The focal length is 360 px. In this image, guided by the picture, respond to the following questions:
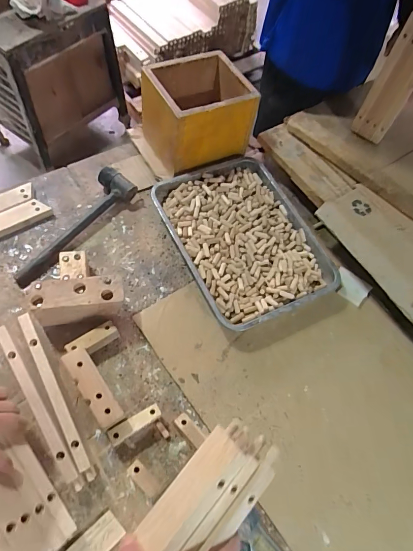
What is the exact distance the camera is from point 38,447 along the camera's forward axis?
0.580 meters

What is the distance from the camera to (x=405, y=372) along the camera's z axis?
716mm

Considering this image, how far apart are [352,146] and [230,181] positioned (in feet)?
1.021

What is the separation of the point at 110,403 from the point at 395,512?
1.722ft

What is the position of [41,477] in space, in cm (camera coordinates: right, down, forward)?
(-24.8, 30.4, 51.7)

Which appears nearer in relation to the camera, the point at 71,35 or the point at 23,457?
the point at 23,457

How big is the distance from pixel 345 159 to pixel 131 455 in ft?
2.493

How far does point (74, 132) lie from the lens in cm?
181.3

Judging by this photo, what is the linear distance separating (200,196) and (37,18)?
0.998 m

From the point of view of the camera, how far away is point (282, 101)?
92.2 centimetres

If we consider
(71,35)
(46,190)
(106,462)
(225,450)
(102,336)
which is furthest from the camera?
(71,35)

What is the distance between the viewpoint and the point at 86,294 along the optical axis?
2.095 ft

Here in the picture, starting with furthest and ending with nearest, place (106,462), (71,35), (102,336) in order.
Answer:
(71,35) > (102,336) > (106,462)

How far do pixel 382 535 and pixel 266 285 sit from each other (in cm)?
48.2

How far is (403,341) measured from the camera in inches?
29.72

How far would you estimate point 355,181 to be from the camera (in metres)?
0.847

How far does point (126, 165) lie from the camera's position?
0.907 m

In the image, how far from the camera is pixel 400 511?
60.3 cm

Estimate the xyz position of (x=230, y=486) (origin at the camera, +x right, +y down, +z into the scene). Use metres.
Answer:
(0.024, 0.221, 0.362)

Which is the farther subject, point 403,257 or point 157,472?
point 403,257

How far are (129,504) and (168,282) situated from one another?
0.414 m

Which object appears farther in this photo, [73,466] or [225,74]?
[225,74]

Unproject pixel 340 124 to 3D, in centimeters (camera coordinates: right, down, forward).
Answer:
(34.0, -37.8, 95.9)
